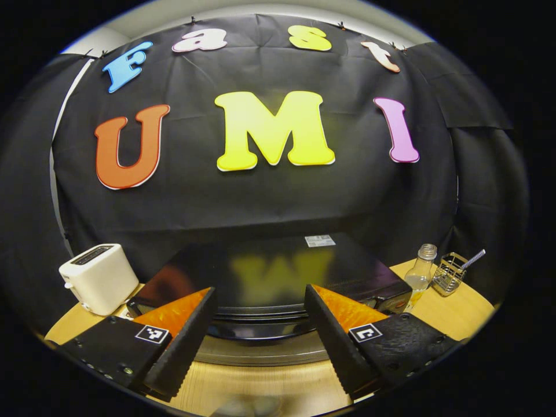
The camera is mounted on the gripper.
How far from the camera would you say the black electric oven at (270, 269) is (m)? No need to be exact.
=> 0.22 metres
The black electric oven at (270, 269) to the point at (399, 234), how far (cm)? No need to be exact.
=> 53 centimetres
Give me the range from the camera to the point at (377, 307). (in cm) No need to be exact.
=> 14 centimetres
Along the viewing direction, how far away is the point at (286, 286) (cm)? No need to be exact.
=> 18 centimetres
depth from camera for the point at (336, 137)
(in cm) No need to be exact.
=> 47 centimetres
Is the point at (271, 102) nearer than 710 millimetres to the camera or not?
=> yes
